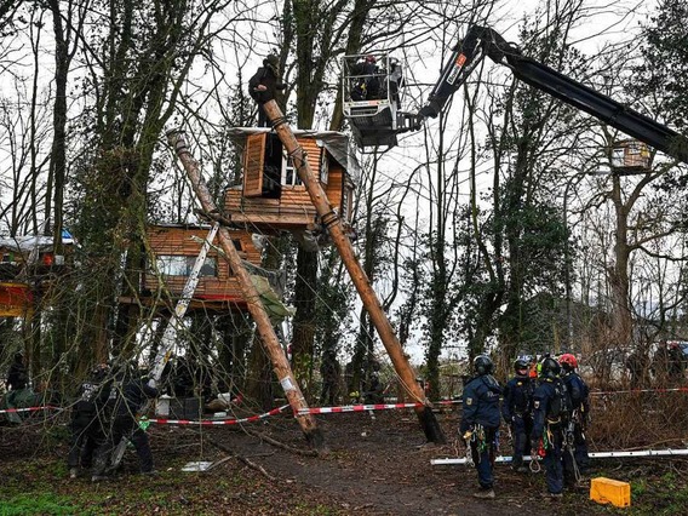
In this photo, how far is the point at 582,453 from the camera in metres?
10.5

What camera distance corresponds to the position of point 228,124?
59.8 ft

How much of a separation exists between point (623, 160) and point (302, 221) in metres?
14.1

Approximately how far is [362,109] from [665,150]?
607 cm

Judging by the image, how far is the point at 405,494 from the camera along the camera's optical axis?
9.78m

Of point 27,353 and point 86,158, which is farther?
point 27,353

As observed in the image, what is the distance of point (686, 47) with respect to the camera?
1684 centimetres

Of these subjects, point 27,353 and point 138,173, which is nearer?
point 138,173

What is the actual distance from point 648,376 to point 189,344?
769cm

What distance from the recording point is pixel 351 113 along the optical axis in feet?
46.2

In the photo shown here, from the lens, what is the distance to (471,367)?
19.0 meters

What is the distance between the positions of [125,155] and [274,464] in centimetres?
547

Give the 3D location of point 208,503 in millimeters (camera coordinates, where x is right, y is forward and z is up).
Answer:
(-1729, 9154, -3139)

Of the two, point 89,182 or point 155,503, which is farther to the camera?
point 89,182

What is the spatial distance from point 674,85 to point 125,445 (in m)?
14.8

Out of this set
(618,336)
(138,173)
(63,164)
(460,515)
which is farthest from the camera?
(63,164)

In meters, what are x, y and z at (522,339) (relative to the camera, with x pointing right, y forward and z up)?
(5.38, 21.75, -2.46)

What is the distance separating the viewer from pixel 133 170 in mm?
11216

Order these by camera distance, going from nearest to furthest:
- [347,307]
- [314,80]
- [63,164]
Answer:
[63,164] → [314,80] → [347,307]

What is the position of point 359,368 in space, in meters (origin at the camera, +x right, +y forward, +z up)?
(0.51, 24.08, -3.71)

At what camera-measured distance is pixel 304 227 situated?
1614 cm

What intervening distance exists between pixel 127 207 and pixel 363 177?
1890cm

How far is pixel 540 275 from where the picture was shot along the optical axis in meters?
22.3
